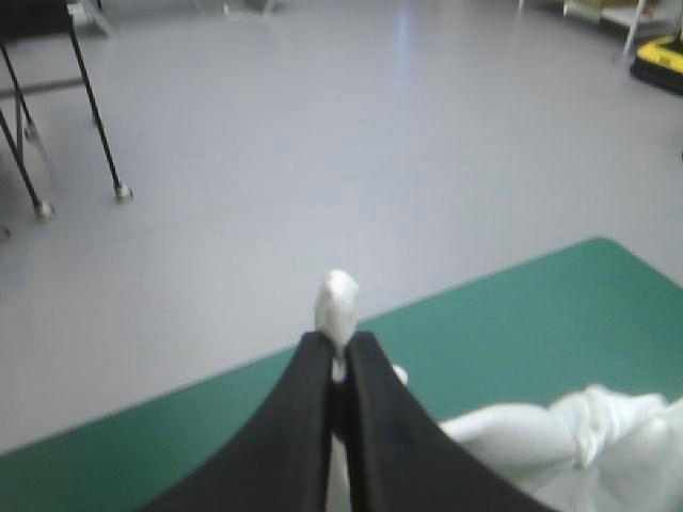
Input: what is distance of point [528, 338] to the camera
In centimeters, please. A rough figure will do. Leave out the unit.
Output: 78
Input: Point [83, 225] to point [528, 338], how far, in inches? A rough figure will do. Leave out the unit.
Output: 72
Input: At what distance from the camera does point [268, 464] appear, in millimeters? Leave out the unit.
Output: 68
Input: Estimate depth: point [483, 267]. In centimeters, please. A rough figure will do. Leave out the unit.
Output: 179
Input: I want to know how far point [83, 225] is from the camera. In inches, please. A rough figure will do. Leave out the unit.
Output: 82
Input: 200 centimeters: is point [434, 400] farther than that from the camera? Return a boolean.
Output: false
